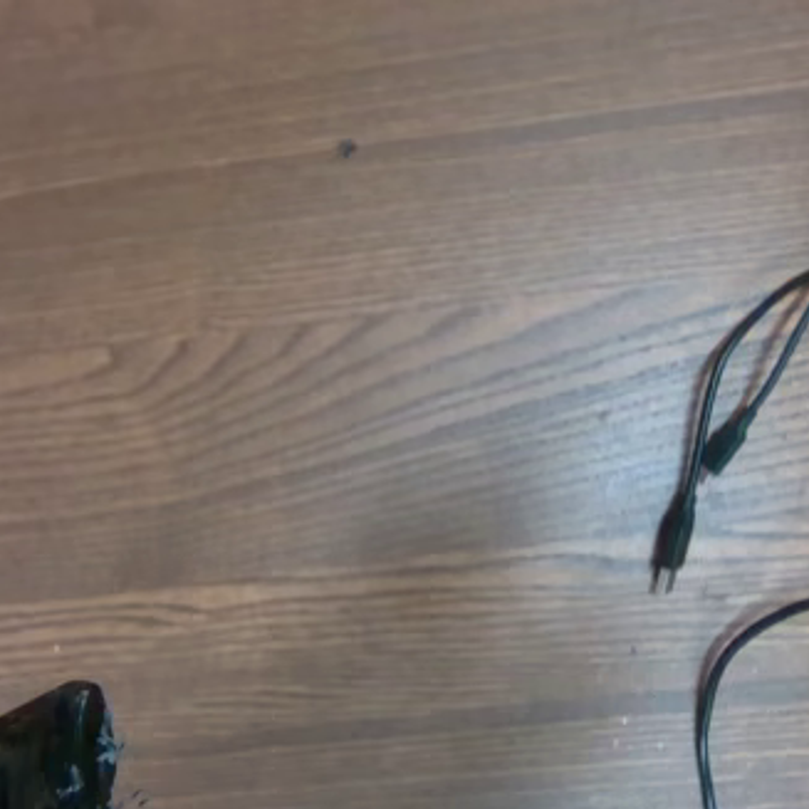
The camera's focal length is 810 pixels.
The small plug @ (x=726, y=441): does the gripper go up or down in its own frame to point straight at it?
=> down
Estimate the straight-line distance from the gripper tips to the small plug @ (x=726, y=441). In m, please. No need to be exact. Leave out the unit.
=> 0.31
